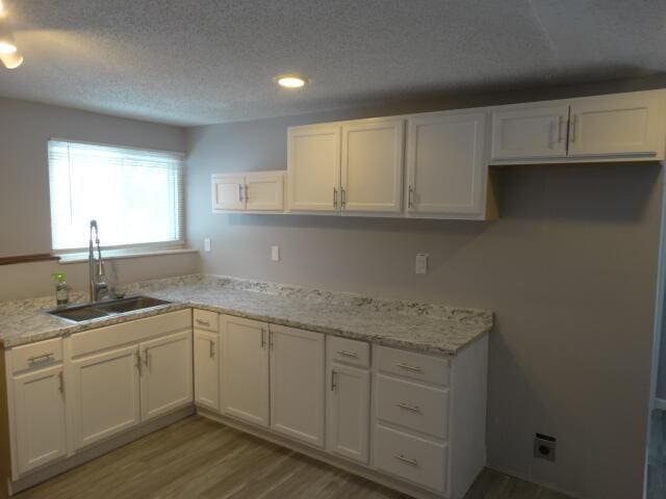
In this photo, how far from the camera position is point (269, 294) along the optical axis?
374 cm

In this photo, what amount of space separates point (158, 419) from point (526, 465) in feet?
8.07

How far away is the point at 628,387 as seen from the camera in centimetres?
247

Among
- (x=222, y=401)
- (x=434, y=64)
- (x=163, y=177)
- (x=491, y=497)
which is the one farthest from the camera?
(x=163, y=177)

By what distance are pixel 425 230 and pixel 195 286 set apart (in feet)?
7.02

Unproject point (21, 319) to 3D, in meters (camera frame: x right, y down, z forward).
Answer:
(-1.89, 0.43, 2.82)

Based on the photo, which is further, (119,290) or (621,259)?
(119,290)

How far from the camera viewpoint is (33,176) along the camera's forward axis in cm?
321

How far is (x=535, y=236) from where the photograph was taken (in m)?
2.65

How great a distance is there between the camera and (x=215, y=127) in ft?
13.2

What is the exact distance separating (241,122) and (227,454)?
99.0 inches

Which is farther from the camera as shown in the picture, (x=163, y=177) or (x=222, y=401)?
(x=163, y=177)

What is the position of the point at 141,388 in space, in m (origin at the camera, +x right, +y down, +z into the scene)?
(-1.30, 0.94, 3.15)

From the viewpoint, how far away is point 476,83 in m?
2.55

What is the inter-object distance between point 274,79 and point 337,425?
2036mm

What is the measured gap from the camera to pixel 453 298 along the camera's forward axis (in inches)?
116

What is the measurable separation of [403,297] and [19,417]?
2.33m

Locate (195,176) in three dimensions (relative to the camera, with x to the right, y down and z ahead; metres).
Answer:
(-1.25, -0.66, 4.21)

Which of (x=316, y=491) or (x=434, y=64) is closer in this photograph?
(x=434, y=64)

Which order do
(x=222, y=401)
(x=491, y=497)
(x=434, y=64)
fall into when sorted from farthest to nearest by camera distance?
(x=222, y=401) → (x=491, y=497) → (x=434, y=64)

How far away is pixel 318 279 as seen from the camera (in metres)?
3.51

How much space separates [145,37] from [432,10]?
1.16 m

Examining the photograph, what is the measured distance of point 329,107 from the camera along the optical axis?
10.6ft
